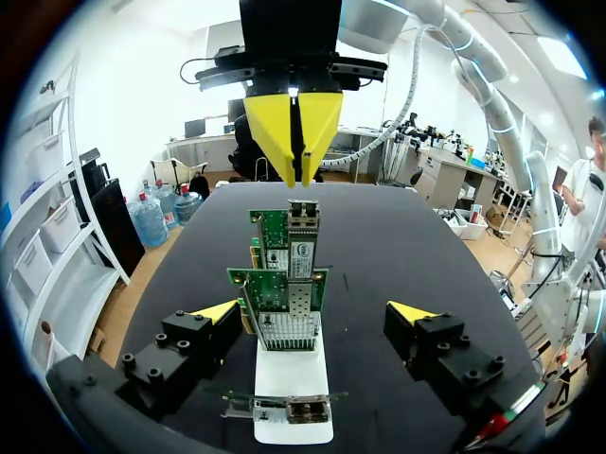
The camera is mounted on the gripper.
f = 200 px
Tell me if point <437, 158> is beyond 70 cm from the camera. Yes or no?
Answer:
yes
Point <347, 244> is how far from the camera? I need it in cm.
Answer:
38.9
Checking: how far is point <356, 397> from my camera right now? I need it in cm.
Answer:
16.0
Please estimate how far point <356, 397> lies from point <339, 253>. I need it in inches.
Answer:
9.8
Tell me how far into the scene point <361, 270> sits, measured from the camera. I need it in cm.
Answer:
33.0
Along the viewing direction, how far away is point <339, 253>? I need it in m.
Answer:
0.364
